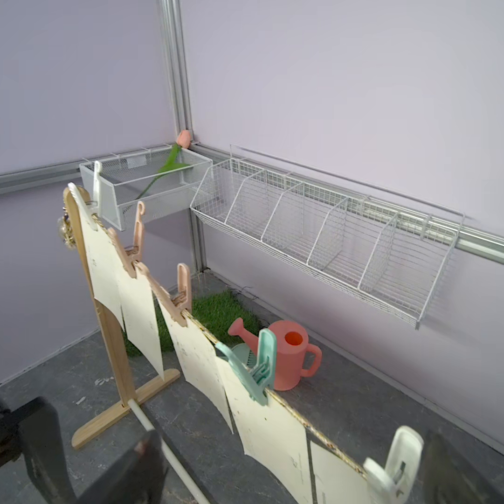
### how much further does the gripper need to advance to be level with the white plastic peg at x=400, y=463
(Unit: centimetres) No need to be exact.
~4cm

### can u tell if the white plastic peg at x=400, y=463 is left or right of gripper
right

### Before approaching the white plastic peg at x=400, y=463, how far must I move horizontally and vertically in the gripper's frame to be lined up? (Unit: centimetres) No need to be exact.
5cm to the right, then 6cm down

